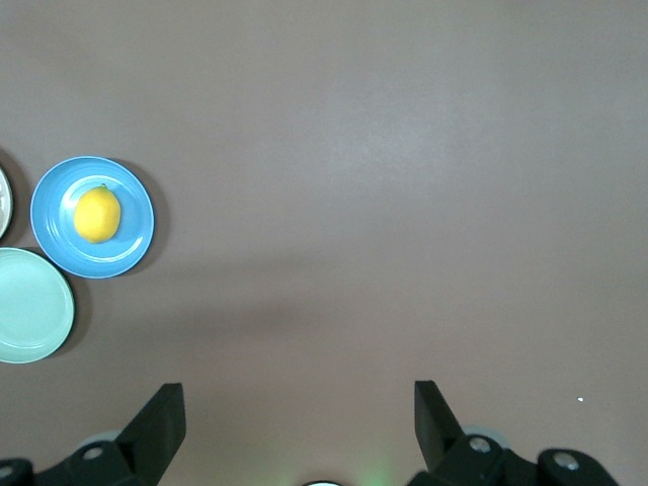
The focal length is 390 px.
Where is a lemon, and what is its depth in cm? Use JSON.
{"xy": [97, 213], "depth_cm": 60.1}
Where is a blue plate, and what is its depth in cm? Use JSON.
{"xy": [75, 176], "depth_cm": 64.1}
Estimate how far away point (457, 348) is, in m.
0.683
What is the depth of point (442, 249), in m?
0.659
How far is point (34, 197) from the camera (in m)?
0.629
